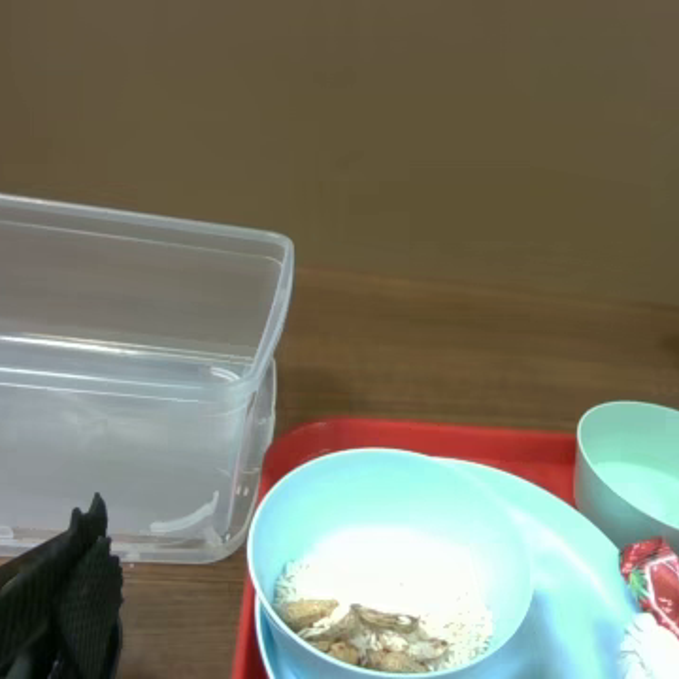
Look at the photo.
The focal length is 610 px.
- measured fingertip distance to the light blue plate located at <563, 644>: 23 centimetres
- measured fingertip distance to the light blue bowl located at <374, 487>: 22 centimetres
- measured fingertip distance to the brown food scrap located at <302, 612>: 18 centimetres
- measured fingertip distance to the pale green bowl located at <676, 481>: 36 centimetres
